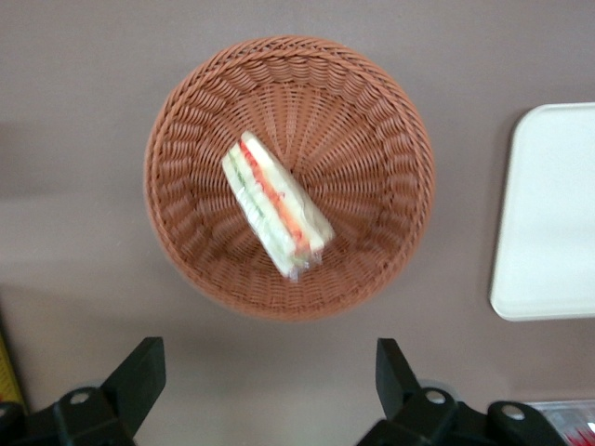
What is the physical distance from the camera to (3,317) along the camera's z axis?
0.468 metres

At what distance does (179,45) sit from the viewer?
0.371 metres

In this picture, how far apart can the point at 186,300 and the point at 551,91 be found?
492mm

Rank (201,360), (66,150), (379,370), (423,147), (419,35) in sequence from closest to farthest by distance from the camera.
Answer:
(379,370) < (423,147) < (419,35) < (66,150) < (201,360)

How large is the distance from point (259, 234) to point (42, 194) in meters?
0.282

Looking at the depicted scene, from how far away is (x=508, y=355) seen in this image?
1.640 ft

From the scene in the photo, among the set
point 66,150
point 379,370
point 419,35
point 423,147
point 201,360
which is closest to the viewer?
point 379,370

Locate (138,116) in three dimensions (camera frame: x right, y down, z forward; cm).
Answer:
(-17.6, -12.2, 39.3)

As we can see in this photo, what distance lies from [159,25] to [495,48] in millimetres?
350

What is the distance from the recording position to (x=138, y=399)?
12.4cm

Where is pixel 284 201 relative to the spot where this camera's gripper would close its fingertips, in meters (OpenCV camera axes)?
(-0.001, -0.076, 0.162)

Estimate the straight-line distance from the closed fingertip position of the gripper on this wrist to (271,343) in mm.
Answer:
342

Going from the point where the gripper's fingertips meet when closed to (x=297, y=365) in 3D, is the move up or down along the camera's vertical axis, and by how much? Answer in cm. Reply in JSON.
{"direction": "down", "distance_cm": 13.9}

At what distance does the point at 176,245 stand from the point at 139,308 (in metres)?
0.141

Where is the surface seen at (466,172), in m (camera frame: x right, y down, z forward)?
(0.193, -0.065, 0.418)

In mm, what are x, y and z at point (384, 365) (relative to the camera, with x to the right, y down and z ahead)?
(31, 50, 131)

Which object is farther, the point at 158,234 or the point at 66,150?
the point at 66,150

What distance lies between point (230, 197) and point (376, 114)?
0.181 meters

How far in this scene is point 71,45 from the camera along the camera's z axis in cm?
37.0

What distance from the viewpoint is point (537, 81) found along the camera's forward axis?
388 mm

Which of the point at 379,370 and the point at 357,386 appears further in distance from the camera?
the point at 357,386

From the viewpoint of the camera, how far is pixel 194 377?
50.4cm

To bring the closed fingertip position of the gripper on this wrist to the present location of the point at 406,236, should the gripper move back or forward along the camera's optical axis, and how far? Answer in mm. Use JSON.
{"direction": "forward", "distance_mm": 219}

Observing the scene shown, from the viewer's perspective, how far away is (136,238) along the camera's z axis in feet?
1.433

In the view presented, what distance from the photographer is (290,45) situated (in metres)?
0.321

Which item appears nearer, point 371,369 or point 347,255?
point 347,255

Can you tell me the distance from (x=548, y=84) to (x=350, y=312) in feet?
1.140
